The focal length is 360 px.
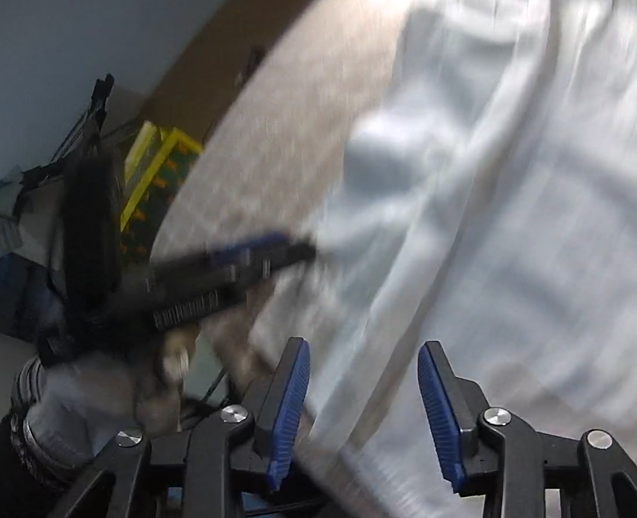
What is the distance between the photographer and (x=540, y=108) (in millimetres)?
155

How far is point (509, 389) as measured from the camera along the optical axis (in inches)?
4.69

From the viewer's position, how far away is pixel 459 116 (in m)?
0.195

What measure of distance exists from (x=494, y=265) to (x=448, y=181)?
0.173 feet

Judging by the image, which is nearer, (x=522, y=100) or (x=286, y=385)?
(x=286, y=385)

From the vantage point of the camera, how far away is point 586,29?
0.468 ft

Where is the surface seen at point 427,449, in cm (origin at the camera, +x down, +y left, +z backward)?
(8.4, -4.6, -13.5)

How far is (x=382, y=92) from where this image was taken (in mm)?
250

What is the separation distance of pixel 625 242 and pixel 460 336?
8.5cm

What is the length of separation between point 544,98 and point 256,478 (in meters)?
0.213

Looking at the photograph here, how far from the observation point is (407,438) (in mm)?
144

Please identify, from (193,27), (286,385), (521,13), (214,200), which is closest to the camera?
(286,385)

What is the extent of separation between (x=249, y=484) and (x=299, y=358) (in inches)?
1.86

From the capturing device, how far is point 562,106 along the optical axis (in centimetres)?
14.4

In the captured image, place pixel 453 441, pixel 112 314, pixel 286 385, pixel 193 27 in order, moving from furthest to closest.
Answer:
pixel 193 27
pixel 112 314
pixel 286 385
pixel 453 441

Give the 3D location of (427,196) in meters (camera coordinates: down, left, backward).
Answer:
(-0.034, -0.058, -0.186)

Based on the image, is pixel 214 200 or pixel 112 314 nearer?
pixel 112 314

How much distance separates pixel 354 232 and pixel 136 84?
98.27 inches

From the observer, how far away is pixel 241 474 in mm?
65

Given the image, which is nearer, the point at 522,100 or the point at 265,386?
the point at 265,386

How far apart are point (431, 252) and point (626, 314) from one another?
3.86 inches

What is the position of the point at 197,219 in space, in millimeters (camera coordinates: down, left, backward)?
(-41, 131, -369)

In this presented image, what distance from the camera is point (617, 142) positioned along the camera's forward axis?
0.390ft
